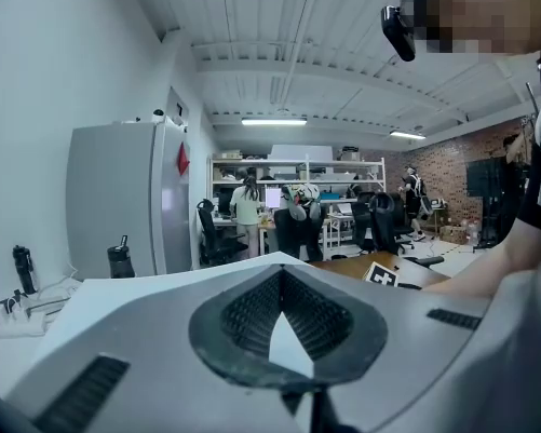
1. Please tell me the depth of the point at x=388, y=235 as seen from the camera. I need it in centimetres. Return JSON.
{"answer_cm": 108.5}
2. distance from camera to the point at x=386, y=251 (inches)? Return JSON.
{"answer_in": 43.0}
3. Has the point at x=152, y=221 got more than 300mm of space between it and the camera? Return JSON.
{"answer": true}
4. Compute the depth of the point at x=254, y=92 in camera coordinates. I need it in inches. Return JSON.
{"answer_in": 89.3}
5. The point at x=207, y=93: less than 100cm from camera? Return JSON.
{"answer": false}
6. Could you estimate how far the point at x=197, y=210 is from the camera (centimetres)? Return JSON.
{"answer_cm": 212.4}
